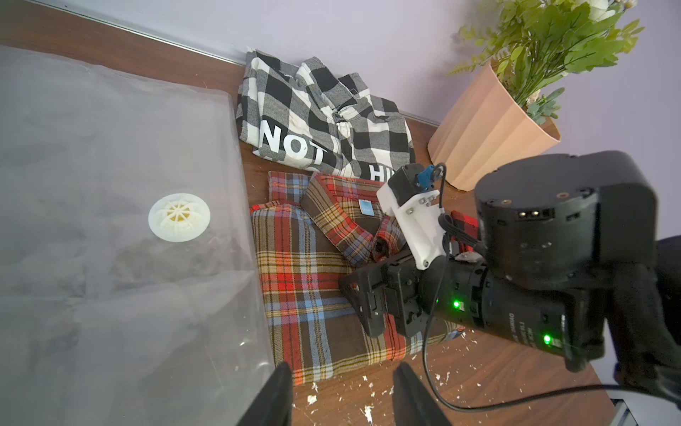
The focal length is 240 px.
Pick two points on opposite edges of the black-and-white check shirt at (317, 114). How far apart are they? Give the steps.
Real span: about 28.6 cm
Edge pixels: (237, 100), (409, 131)
Span in the image = sqrt((409 - 237)^2 + (131 - 100)^2) = 175 px
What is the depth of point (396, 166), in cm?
42.1
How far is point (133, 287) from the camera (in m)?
0.211
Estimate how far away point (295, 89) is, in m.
0.367
